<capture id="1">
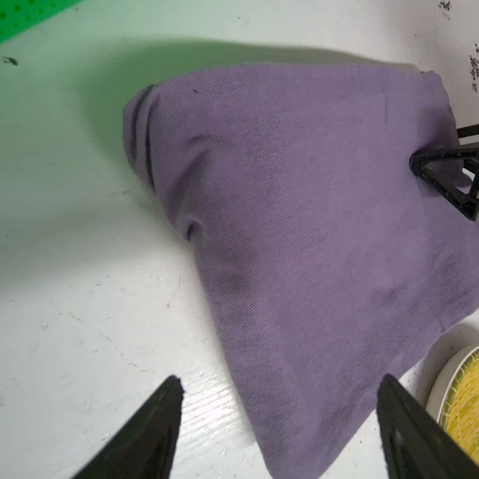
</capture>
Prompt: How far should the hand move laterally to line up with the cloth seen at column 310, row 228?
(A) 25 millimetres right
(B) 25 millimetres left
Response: A

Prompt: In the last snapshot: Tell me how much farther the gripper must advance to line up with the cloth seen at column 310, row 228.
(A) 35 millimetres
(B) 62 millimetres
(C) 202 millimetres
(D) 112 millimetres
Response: D

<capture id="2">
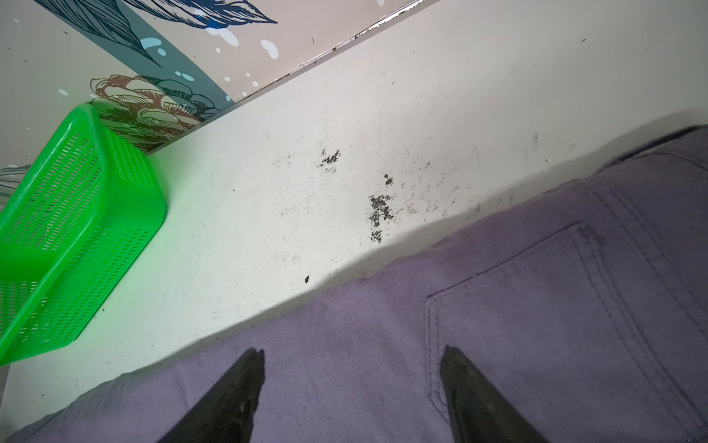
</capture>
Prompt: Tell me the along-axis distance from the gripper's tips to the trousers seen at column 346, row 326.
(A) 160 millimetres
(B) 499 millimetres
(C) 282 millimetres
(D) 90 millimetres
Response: D

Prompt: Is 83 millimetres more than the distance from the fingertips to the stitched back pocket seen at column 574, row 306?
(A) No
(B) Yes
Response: A

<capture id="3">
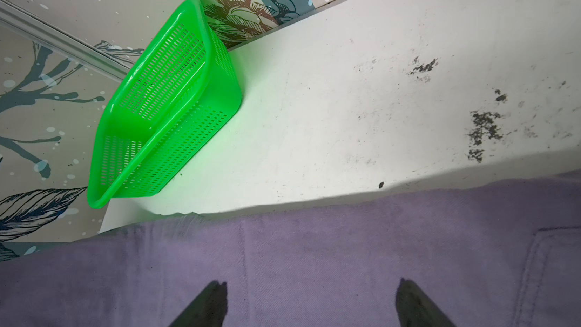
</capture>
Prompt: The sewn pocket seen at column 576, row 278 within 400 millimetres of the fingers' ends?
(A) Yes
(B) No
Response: A

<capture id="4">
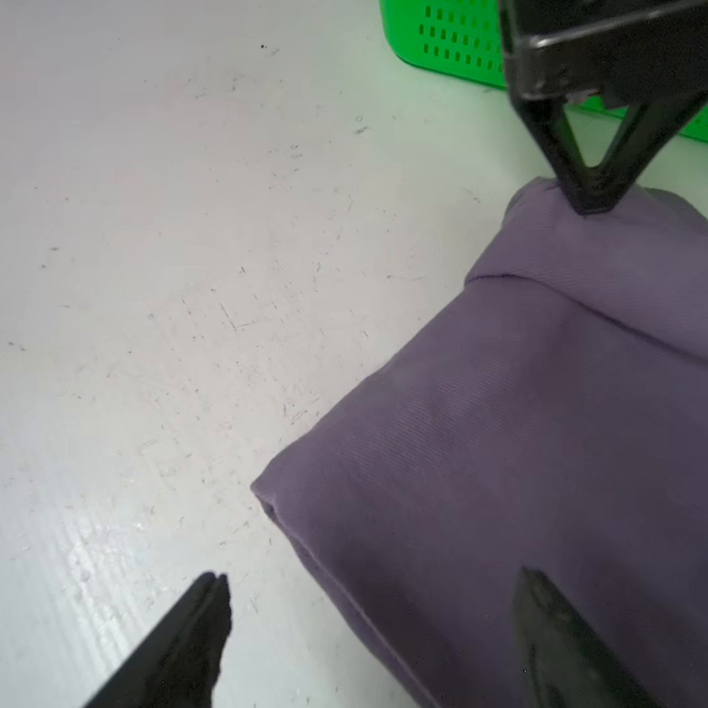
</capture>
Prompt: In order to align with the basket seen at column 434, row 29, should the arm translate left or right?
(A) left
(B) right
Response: B

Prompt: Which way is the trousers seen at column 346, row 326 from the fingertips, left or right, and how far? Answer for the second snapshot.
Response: 4 millimetres left

